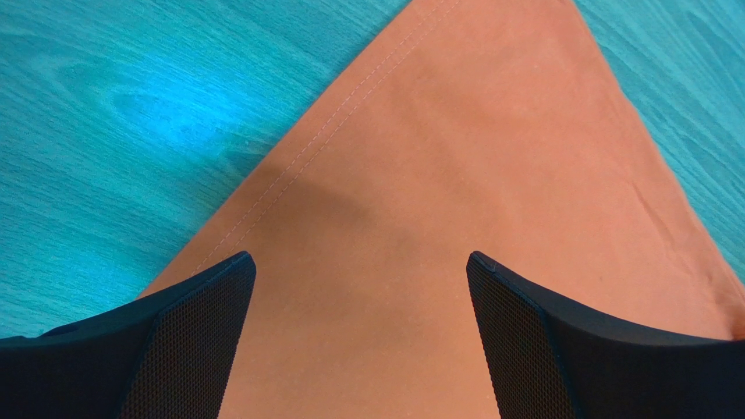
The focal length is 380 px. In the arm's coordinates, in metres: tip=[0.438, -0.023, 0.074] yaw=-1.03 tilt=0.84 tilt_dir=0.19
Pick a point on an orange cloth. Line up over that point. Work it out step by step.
Orange cloth: pixel (469, 147)
Going straight down, the gripper lands at: (327, 241)
Error right in the picture ≈ 0.085 m
Error up in the picture ≈ 0.050 m
Picture right, in the arm's axes = (cos(yaw), sin(yaw)) = (cos(-1.03), sin(-1.03)) = (0.515, -0.857)
Picture up, in the arm's axes = (-sin(yaw), cos(yaw)) = (0.857, 0.515)
Move = error right × picture right + error up × picture up = 0.085 × (0.515, -0.857) + 0.050 × (0.857, 0.515) = (0.087, -0.047) m
Target = tip + move = (0.438, -0.023) + (0.087, -0.047) = (0.525, -0.070) m
Length of the move = √(0.087² + (-0.047)²) = 0.099 m
Already lined up (within 0.02 m)? 0.099 ≥ 0.02, so no
